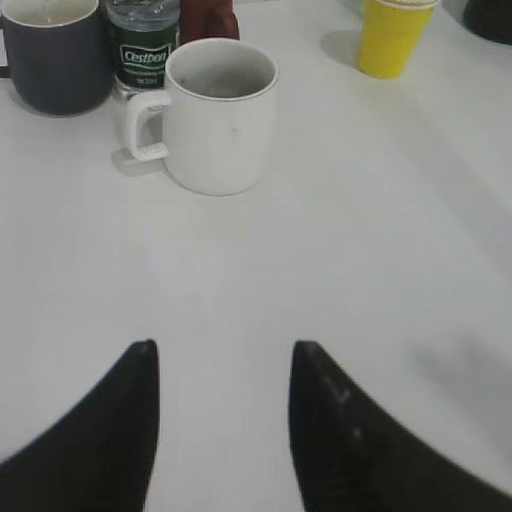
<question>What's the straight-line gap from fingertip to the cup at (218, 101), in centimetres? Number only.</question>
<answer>26.4</answer>
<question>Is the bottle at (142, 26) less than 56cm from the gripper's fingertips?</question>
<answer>yes</answer>
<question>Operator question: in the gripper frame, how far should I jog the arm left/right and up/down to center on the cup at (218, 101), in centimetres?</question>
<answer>0.1 to the left; 3.4 up</answer>
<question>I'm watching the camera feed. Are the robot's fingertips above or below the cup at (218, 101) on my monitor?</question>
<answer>below</answer>
